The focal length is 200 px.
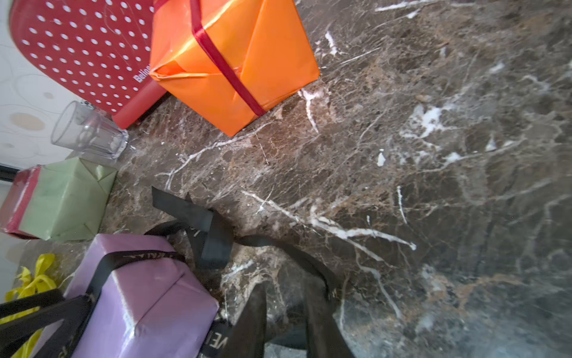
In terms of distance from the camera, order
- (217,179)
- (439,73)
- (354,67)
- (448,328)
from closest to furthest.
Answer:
1. (448,328)
2. (439,73)
3. (354,67)
4. (217,179)

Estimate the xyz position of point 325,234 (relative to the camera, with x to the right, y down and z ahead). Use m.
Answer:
(0.036, 0.046, 0.177)

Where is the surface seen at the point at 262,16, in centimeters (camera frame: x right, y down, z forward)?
(-1.8, -12.3, 16.4)

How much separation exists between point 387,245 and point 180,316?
0.567 ft

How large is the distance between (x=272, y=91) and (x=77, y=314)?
0.257 m

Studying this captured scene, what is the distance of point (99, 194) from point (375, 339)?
1.568 ft

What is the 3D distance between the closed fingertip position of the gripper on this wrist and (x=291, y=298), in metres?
0.092

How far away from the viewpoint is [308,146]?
212 millimetres

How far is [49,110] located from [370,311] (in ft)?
2.698

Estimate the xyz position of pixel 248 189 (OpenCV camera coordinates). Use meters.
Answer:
(-0.041, 0.013, 0.232)

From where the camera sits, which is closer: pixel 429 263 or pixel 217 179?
pixel 429 263

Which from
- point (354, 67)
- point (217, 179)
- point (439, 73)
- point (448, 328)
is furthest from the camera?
point (217, 179)

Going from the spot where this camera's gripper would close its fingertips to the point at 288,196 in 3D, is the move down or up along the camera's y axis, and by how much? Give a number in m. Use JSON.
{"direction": "up", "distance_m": 0.033}

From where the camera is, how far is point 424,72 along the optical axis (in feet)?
0.581

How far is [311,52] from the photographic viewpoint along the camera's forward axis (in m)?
0.205

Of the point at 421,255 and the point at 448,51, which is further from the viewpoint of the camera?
the point at 448,51

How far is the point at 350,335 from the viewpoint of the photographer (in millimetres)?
147

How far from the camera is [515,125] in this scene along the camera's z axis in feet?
0.451

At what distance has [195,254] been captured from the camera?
0.784ft

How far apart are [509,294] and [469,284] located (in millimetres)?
18

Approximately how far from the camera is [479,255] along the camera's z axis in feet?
0.418

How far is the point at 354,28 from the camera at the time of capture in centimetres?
22.9

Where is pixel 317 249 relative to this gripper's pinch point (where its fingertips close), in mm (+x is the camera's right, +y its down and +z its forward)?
(28, 8, 81)

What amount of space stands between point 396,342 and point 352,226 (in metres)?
0.075

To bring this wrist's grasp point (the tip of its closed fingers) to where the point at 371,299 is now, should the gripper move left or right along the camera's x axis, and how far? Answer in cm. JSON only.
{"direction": "right", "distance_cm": 6.4}

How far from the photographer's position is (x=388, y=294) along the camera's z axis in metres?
0.143
